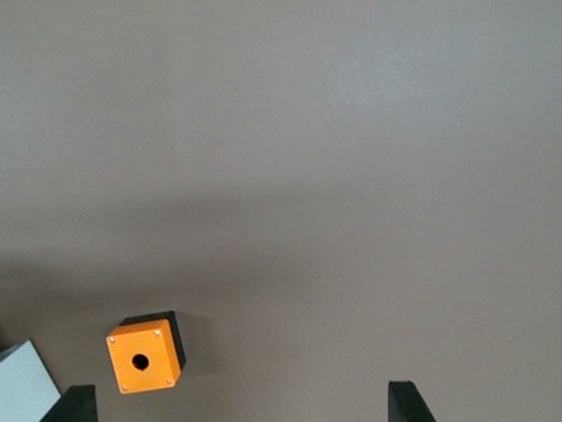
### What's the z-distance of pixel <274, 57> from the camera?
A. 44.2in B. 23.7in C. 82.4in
B.

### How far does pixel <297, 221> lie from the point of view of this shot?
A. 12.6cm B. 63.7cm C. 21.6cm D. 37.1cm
B.

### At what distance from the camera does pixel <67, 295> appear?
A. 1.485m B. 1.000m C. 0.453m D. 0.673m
D.

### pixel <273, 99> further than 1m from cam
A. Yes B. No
B.

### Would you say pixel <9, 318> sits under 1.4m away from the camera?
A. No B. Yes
B.

